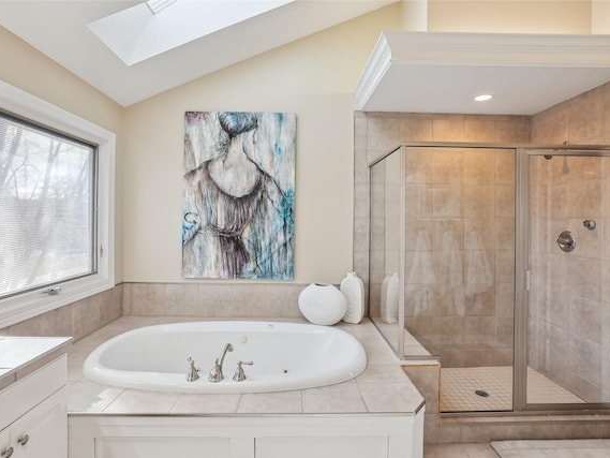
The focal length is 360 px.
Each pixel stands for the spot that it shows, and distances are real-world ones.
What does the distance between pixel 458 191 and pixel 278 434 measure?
190 cm

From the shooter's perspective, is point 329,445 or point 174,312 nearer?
point 329,445

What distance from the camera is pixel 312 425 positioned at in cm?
146

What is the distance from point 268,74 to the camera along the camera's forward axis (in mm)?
2762

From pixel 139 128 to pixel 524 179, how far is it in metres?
2.71

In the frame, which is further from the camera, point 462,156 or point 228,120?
point 228,120

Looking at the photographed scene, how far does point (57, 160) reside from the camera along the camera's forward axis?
2115 millimetres

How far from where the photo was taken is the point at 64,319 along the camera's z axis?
2110 millimetres

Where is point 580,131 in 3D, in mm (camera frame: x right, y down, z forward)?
(1860, -659, 2399)

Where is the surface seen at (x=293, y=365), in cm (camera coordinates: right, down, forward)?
(-8, 91, 238)

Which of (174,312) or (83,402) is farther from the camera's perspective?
(174,312)

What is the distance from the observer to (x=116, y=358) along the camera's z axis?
2043mm

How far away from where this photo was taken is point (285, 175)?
2746 millimetres

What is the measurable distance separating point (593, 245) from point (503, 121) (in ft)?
3.83

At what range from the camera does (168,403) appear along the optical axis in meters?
1.51

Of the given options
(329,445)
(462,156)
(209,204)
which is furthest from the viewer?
(209,204)

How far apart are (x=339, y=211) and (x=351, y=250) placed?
0.32 m

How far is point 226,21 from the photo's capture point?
2.23 metres

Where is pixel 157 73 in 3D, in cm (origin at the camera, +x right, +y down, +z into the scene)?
(-101, -106, 243)

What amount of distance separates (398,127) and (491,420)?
208 cm

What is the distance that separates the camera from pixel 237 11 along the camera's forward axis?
2.23 meters

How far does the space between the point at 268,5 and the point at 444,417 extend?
2.71 metres

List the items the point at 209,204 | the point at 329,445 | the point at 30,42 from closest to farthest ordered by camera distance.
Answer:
1. the point at 329,445
2. the point at 30,42
3. the point at 209,204
